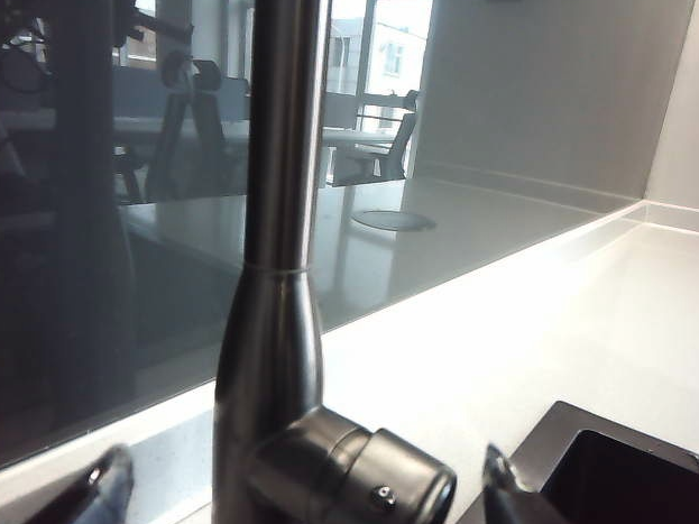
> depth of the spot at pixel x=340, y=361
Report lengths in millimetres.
351 mm or so.
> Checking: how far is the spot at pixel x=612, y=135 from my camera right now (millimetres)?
815 mm, roughly.
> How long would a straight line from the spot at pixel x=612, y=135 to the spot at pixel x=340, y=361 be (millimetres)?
Roughly 687 mm.
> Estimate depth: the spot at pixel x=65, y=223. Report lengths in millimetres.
It's about 205 mm away.
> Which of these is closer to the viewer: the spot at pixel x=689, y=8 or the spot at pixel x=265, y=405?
Pretty sure it's the spot at pixel x=265, y=405.
